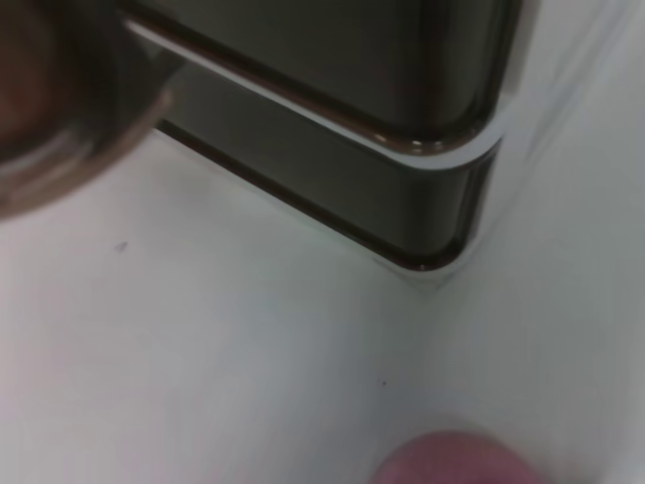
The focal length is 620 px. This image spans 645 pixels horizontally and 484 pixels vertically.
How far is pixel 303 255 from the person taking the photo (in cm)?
25.3

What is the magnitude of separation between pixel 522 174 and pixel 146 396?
168 mm

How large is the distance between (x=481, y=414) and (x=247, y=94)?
14.4cm

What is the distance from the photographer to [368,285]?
248 millimetres

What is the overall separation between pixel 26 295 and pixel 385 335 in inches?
5.82

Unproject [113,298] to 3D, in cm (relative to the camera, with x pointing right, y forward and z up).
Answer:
(-7.9, 25.7, -2.6)

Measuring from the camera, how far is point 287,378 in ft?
0.79

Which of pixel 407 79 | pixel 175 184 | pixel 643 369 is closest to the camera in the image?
pixel 407 79

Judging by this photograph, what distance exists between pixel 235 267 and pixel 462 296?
91 mm

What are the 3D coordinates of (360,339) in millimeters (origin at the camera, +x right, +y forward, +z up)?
(21, 243, -40)

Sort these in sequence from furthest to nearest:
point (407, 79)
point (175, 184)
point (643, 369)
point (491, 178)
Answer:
point (175, 184), point (643, 369), point (491, 178), point (407, 79)

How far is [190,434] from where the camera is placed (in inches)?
9.43

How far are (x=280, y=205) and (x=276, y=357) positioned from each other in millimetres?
61

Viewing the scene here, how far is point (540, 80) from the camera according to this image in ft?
0.51

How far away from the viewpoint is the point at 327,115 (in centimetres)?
15.7

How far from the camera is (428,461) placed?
8.88 inches

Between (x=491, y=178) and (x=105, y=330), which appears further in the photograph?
(x=105, y=330)

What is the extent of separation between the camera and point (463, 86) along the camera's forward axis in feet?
0.42

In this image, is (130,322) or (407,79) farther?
(130,322)

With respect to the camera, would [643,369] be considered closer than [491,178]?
No

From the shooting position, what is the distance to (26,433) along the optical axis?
245mm

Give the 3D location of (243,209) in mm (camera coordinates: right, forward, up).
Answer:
(-26, 262, 11)

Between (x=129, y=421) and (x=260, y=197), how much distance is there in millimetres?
103
